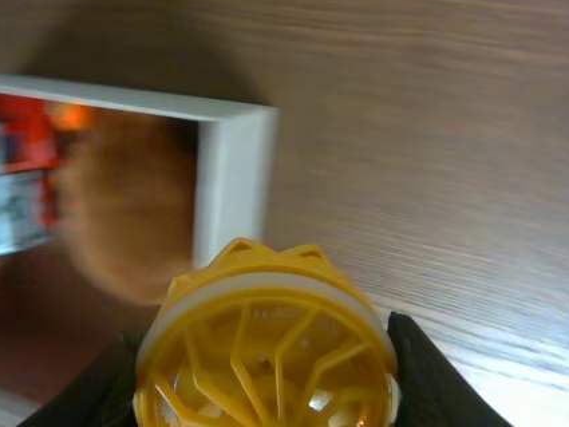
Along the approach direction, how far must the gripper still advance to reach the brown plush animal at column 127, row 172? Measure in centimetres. Projected onto the approach axis, the distance from the fingertips to the brown plush animal at column 127, row 172 comes to 14.0 centimetres.
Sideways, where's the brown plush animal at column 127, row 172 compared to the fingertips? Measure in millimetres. For the fingers to line up with the brown plush animal at column 127, row 172, the hand should shift 65 millimetres left.
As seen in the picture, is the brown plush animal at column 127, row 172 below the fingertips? No.
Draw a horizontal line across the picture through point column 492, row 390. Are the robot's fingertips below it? No.
